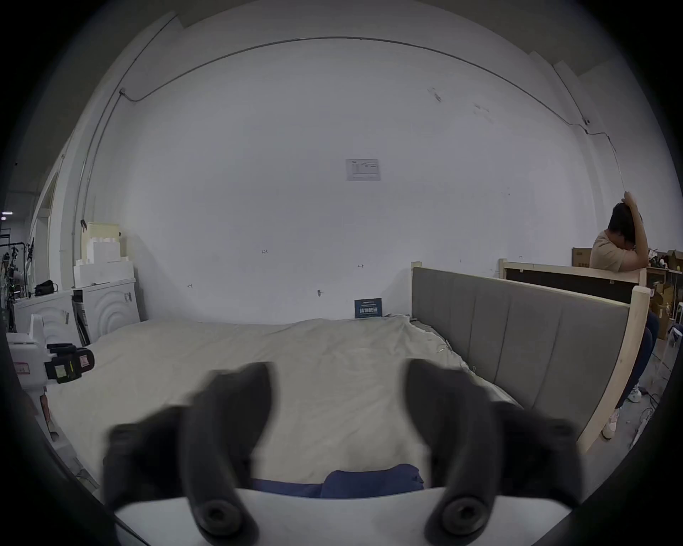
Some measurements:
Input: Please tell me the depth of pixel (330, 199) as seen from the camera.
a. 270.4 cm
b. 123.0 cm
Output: b.
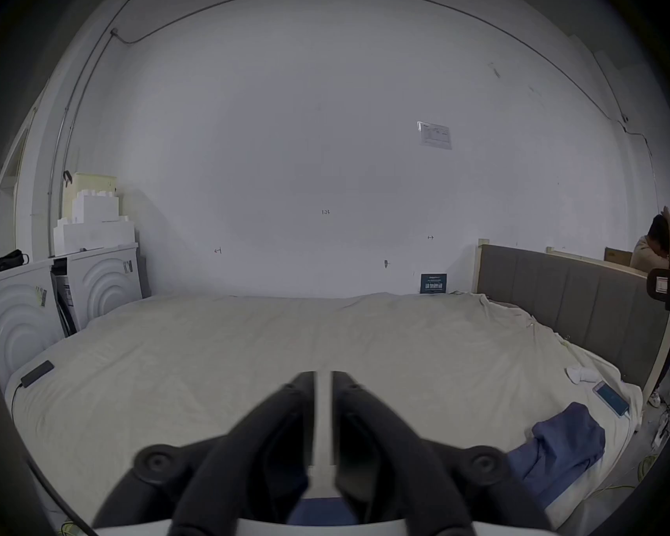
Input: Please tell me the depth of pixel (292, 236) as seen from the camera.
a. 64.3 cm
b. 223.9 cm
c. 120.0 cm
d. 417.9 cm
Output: c.
